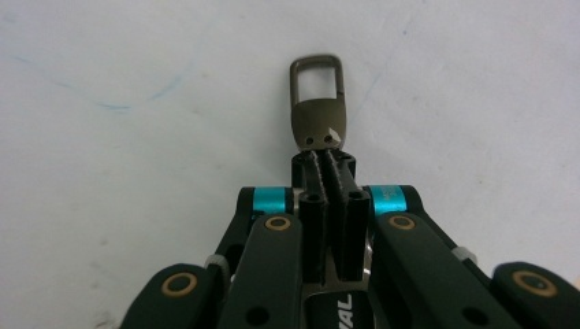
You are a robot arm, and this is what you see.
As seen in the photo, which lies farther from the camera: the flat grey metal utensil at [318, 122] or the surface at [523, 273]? The flat grey metal utensil at [318, 122] sits farther back.
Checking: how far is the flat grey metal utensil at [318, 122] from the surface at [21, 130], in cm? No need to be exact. It comes to 13 centimeters.
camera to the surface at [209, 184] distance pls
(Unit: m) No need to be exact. I'd estimate 0.13 meters.
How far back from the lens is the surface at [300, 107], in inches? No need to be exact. About 5 inches.
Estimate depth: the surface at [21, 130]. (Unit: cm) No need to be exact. Somewhere near 13 centimeters.
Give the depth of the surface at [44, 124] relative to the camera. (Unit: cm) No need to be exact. The camera is 13 centimeters from the surface at [44, 124].
